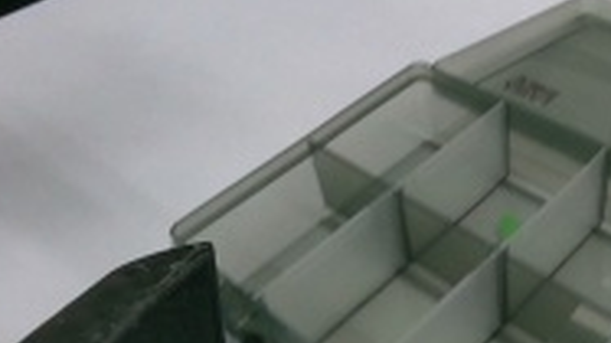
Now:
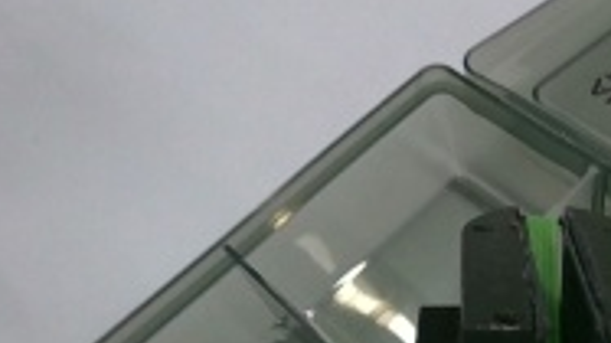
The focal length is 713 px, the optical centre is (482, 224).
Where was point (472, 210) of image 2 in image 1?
[434, 154]
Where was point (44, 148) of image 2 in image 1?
[161, 131]
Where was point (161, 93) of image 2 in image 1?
[237, 101]
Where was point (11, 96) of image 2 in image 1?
[133, 104]
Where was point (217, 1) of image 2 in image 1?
[269, 53]
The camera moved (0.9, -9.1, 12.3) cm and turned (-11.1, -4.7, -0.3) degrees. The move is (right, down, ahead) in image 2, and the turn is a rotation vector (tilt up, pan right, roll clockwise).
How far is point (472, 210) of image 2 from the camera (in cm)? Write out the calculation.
Same point in image 1: (434, 154)
Lens distortion: small
With the camera's turn undone = (434, 154) rotated by (11.1, 4.7, 0.3) degrees = (493, 10)
Parallax in y = 10 - 210 = -200 px
Pixels from centre = 10 - 224 = -214 px
Depth = (focal length × move down - pixels from centre × move ahead) / parallax = (713 × (-9.1) - (-214) × 12.3) / (-200) = (-6488.3 - (-2632.2)) / (-200) = -3856.1 / (-200) = 19.3 cm
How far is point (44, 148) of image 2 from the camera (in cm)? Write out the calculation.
Same point in image 1: (161, 131)
Lens distortion: small
With the camera's turn undone = (161, 131) rotated by (11.1, 4.7, 0.3) degrees = (217, -11)
Parallax in x = 217 - 44 = 173 px
Pixels from centre = 217 - 482 = -265 px
Depth = (focal length × move right - pixels from centre × move ahead) / parallax = (713 × 0.9 - (-265) × 12.3) / 173 = (641.7 - (-3259.5)) / 173 = 3901.2 / 173 = 22.6 cm
